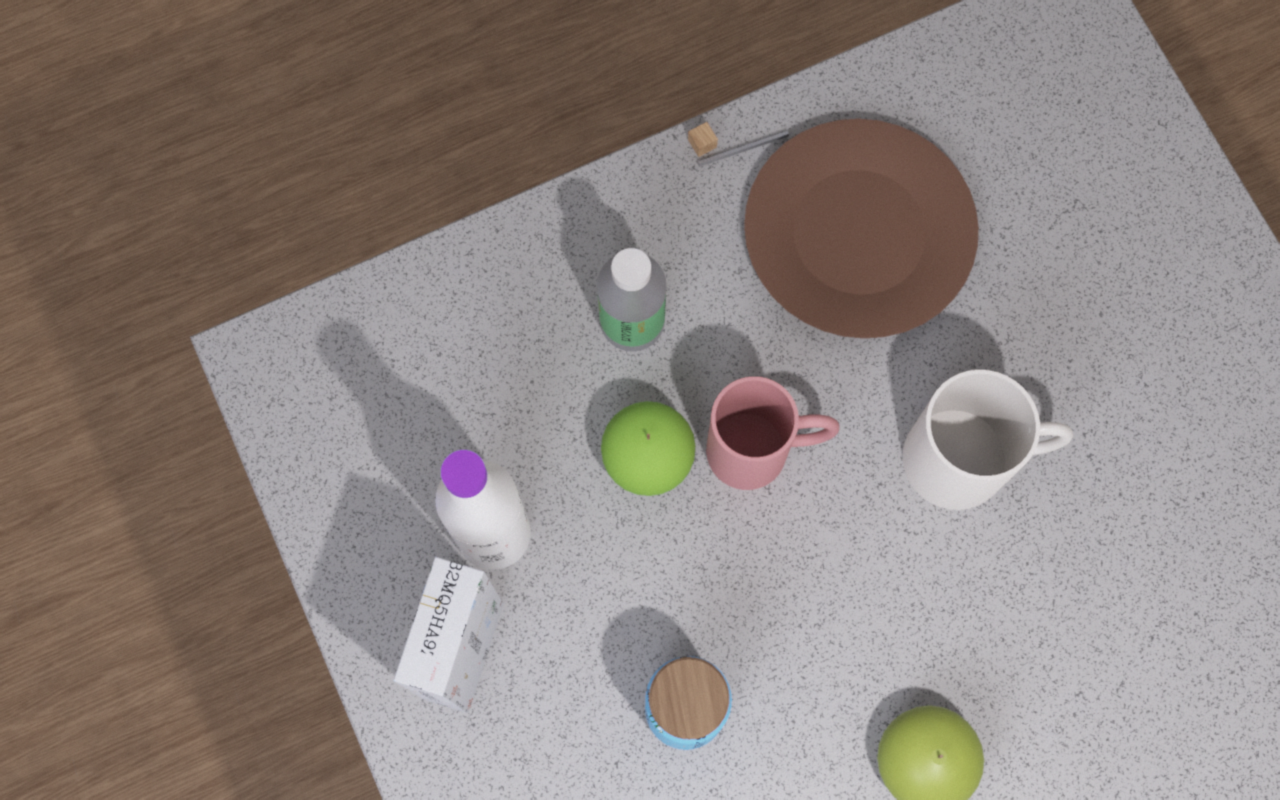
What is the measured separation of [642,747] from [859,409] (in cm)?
32.7

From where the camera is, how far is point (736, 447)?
4.363 feet

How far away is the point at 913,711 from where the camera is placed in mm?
1229

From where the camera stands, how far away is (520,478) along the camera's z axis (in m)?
1.328

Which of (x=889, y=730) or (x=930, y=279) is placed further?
(x=930, y=279)

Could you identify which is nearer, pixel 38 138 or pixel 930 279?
pixel 930 279

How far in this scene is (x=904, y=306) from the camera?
53.26 inches

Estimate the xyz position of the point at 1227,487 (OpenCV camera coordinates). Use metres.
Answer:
(0.479, 0.071, 1.324)

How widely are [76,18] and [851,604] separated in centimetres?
159.9

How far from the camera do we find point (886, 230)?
1378mm

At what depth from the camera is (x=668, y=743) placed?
1237 millimetres

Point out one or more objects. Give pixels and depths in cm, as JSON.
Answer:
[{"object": "bottle", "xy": [482, 510], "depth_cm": 114.5}]

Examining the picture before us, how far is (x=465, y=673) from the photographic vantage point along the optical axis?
1196mm

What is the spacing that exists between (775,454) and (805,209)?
0.858ft

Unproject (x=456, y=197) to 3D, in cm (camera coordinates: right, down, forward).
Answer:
(-25.6, -28.3, 226.8)

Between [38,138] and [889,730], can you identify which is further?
[38,138]

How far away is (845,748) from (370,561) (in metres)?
0.406

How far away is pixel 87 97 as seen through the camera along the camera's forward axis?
230.9cm
